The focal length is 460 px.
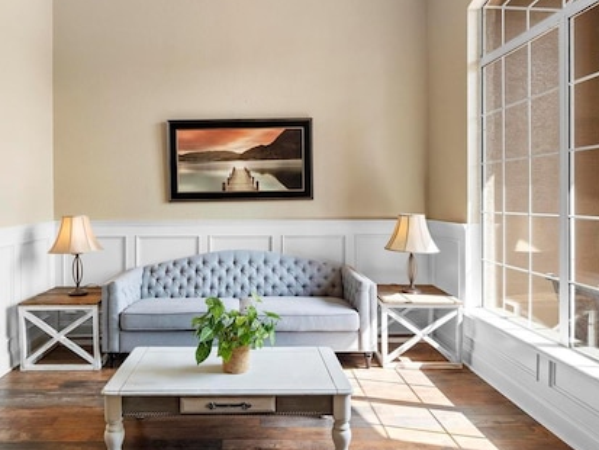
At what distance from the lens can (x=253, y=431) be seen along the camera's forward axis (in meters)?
2.77

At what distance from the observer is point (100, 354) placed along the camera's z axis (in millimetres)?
3716

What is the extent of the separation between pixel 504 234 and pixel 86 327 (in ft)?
12.2

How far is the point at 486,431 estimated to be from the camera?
291 centimetres

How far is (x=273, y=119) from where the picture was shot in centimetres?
443

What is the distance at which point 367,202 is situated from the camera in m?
4.63

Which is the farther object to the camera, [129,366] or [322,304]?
[322,304]

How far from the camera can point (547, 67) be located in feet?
10.5

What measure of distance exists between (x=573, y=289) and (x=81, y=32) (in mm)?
4590

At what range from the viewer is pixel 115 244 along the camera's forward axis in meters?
4.38

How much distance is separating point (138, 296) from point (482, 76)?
3.52 metres

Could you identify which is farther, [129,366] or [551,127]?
[551,127]

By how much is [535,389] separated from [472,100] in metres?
2.21

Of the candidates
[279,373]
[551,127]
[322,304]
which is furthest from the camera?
[322,304]

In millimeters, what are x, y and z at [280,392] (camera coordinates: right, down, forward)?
(-102, 830, 2349)

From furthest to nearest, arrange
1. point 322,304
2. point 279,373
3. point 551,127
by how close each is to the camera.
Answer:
point 322,304
point 551,127
point 279,373

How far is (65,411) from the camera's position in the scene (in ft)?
9.66

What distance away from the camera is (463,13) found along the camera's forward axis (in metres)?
3.90

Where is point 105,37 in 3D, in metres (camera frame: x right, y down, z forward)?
(-1.92, -1.85, 4.25)

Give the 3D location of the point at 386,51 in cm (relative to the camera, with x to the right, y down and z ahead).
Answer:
(85, -172, 455)

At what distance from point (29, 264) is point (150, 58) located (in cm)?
222

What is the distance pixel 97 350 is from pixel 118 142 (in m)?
1.96

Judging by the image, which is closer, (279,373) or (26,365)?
(279,373)
